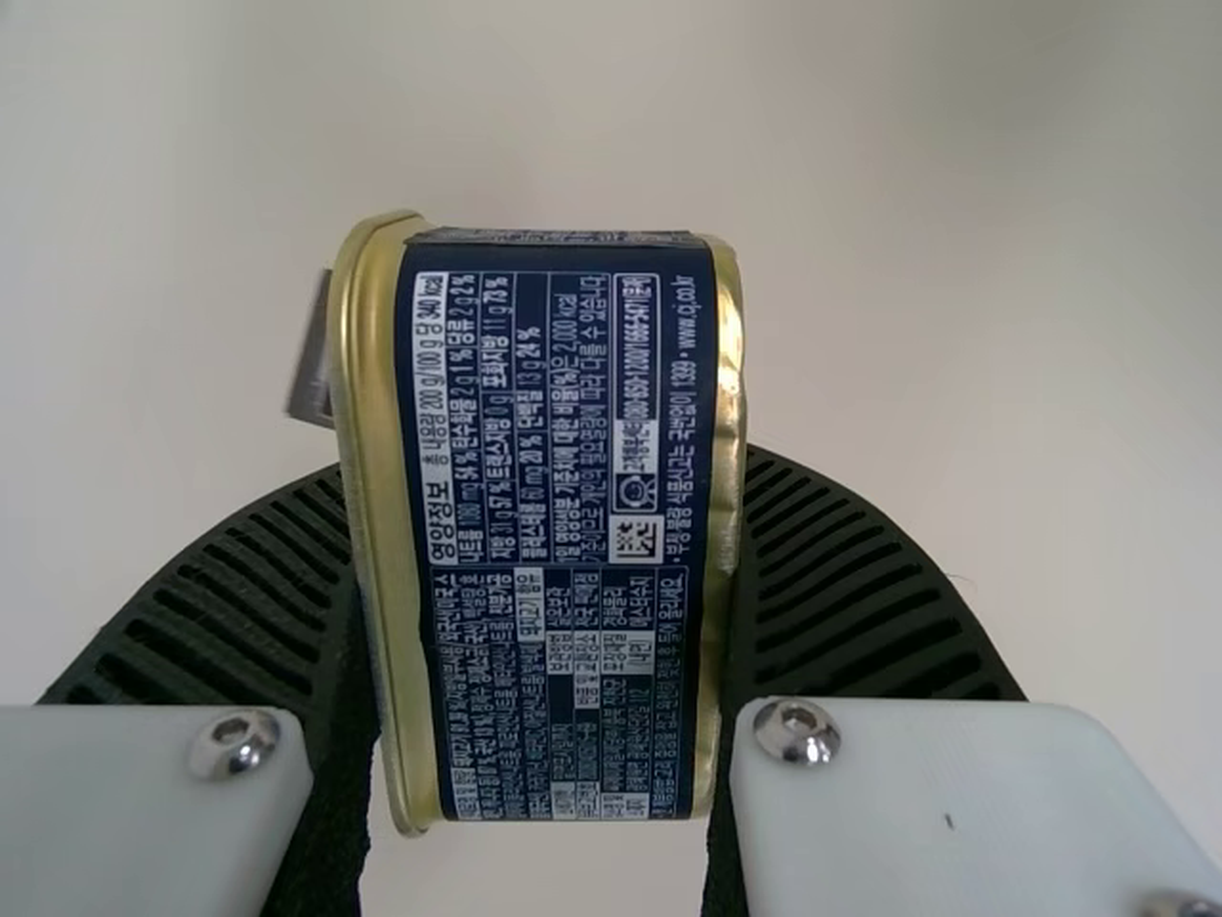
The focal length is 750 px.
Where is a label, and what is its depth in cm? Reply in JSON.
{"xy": [545, 459], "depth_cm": 9.1}
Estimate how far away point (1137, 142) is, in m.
0.254
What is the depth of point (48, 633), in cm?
32.0
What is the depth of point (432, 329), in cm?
8.7
